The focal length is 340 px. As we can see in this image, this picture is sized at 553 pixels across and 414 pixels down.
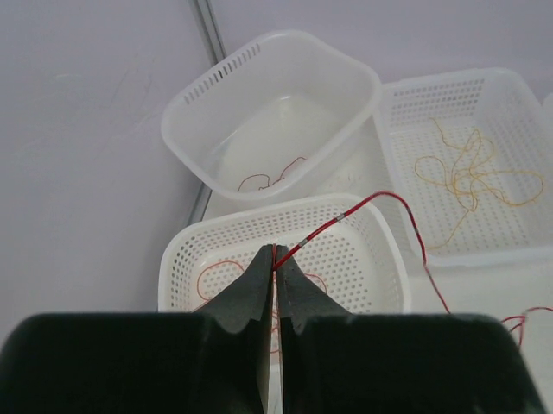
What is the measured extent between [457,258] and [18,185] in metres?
0.541

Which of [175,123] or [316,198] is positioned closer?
[316,198]

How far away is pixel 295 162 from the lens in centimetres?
68.5

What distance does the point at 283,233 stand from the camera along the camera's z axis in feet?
1.983

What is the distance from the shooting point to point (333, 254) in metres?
0.588

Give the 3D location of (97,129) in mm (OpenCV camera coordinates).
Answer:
(-237, -115, 460)

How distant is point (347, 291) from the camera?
1.815 feet

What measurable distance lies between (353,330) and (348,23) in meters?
0.697

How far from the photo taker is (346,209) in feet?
1.840

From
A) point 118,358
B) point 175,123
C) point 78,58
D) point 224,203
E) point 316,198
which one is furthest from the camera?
point 224,203

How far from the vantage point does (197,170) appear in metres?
0.544

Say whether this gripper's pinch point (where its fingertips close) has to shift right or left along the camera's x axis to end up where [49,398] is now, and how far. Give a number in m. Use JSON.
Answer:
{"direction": "left", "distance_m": 0.017}

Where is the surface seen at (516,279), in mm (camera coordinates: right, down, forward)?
(388, 103, 525)

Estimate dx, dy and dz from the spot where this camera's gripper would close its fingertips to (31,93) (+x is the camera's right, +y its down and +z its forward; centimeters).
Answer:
(-25.6, -14.8, 21.4)

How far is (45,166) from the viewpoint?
1.287ft

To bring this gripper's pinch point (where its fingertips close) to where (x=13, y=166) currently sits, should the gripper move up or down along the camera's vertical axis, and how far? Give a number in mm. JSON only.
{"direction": "up", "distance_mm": 68}

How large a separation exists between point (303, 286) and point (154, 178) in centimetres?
56.0

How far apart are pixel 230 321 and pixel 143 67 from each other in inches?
22.07

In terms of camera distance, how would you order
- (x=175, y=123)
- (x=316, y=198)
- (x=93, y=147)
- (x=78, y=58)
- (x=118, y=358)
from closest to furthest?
(x=118, y=358) < (x=78, y=58) < (x=93, y=147) < (x=316, y=198) < (x=175, y=123)

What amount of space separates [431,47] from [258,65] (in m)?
0.330

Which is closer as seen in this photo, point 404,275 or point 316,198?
point 404,275

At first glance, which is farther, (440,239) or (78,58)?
(440,239)

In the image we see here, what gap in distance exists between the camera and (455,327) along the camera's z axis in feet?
0.102

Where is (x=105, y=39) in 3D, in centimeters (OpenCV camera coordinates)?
(-22.0, -23.4, 44.9)

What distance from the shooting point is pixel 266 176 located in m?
0.680

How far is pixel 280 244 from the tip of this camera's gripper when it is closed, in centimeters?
45.7

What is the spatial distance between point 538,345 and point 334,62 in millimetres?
567
